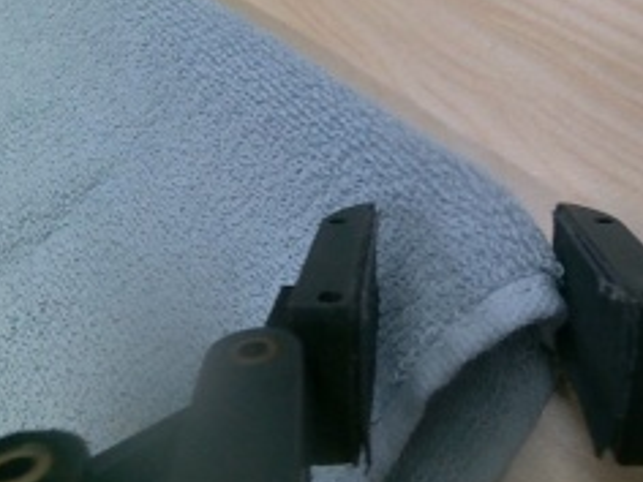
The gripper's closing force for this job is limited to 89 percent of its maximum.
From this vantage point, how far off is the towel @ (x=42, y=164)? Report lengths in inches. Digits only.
7
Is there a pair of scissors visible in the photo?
No, there are no scissors visible in the photo.
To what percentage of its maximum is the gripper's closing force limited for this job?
89 percent
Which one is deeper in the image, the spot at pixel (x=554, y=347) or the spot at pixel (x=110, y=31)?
spot at pixel (x=110, y=31)
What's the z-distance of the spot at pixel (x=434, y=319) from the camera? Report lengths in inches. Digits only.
4
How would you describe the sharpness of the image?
The image is rather soft and low in resolution, with limited fine detail.
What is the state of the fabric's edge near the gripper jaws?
Folded over and slightly raised
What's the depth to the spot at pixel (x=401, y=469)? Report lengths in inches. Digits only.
4
